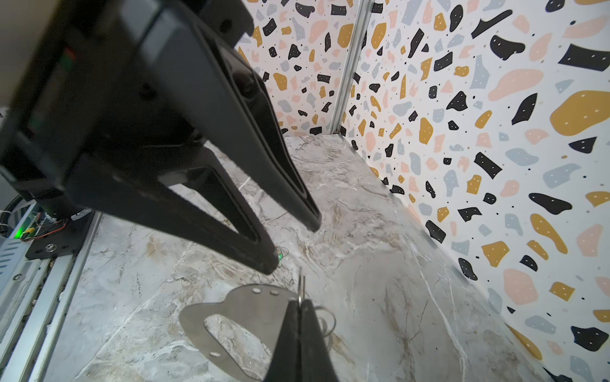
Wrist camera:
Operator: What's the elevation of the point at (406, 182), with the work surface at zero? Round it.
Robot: 4cm.
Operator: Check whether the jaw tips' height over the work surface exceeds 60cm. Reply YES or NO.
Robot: NO.
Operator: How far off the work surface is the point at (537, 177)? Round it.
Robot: 22cm.
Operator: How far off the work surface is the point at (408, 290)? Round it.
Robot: 0cm.
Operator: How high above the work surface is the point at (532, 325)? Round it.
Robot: 2cm.
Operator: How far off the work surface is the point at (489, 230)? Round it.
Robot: 10cm.
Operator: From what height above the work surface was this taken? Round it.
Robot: 39cm.
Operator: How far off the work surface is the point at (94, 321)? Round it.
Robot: 0cm.
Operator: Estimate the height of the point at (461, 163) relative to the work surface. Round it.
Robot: 17cm.
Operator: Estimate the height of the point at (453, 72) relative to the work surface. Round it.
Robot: 31cm.
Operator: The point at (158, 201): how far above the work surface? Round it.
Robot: 33cm.
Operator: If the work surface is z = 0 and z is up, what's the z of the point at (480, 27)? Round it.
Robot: 39cm.
